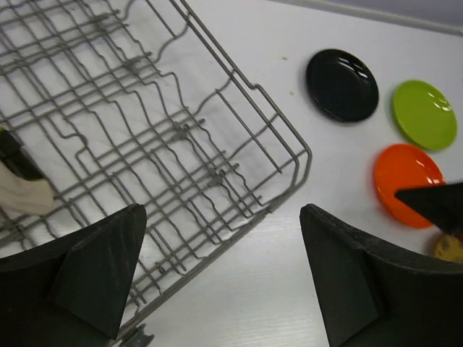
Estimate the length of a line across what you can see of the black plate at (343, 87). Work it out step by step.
True size: about 14.6 cm
Edge pixels: (313, 57), (371, 114)
Size in the image = sqrt((371 - 313)^2 + (114 - 57)^2) = 81 px
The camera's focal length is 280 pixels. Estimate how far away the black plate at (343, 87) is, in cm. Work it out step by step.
Distance from the camera = focal length * true size / size in the image = 280 * 14.6 / 81 = 50.5 cm
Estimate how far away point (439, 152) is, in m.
0.540
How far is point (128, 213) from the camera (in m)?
0.128
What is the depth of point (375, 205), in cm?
46.4
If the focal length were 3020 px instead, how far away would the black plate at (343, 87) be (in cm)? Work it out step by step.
Distance from the camera = focal length * true size / size in the image = 3020 * 14.6 / 81 = 544.3 cm
